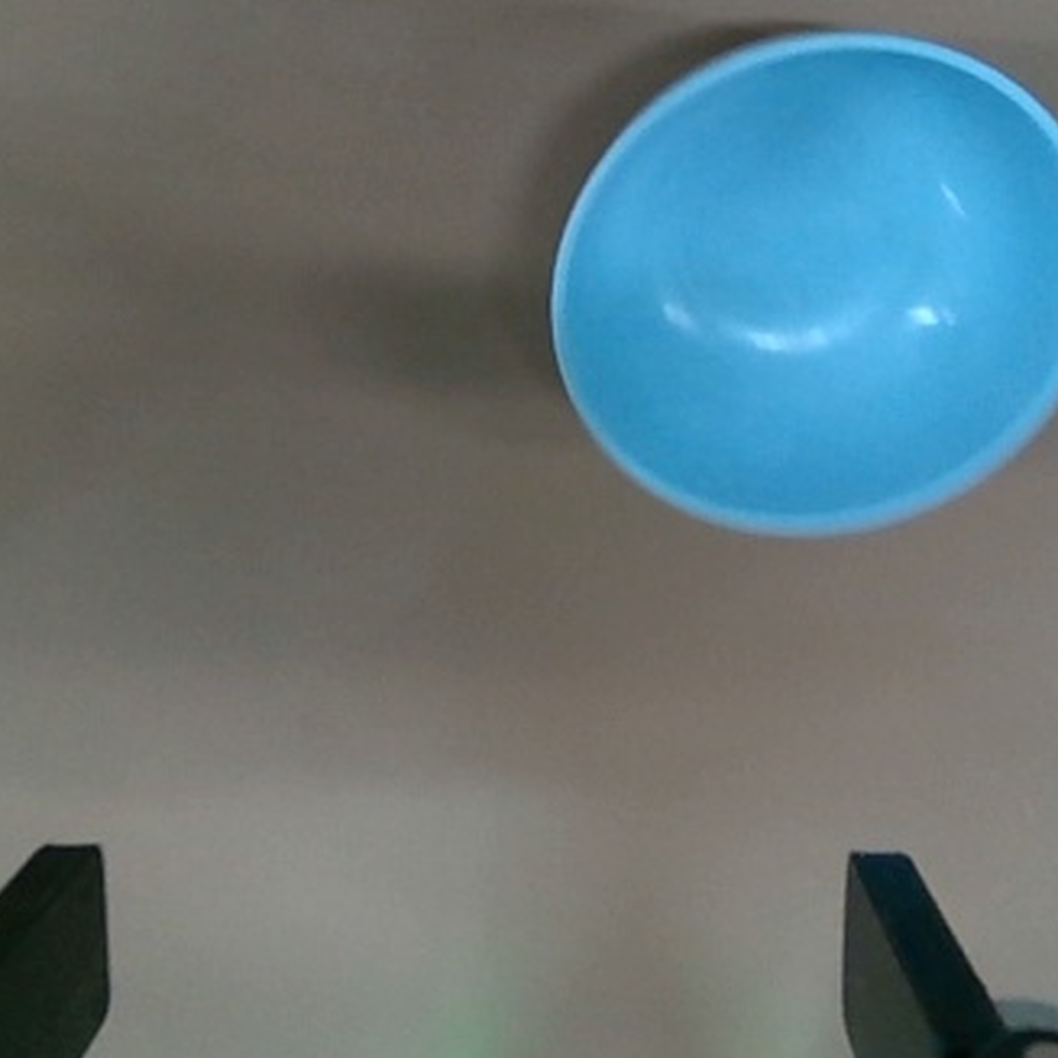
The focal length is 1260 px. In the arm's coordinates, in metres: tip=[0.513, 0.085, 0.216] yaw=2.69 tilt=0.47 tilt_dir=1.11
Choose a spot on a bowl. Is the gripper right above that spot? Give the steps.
Bowl: pixel (826, 286)
Spot straight below the gripper: (519, 207)
Error right in the image ≈ 0.086 m
Error up in the image ≈ -0.019 m
Image right, in the arm's axes = (cos(yaw), sin(yaw)) = (cos(2.69), sin(2.69)) = (-0.900, 0.436)
Image up, in the arm's axes = (-sin(yaw), cos(yaw)) = (-0.436, -0.900)
Move = error right × image right + error up × image up = 0.086 × (-0.900, 0.436) + (-0.019) × (-0.436, -0.900) = (-0.069, 0.055) m
Target = tip + move = (0.513, 0.085) + (-0.069, 0.055) = (0.444, 0.140) m
Length of the move = √((-0.069)² + 0.055²) = 0.088 m
Lined up (within 0.02 m)? 0.088 ≥ 0.02, so no
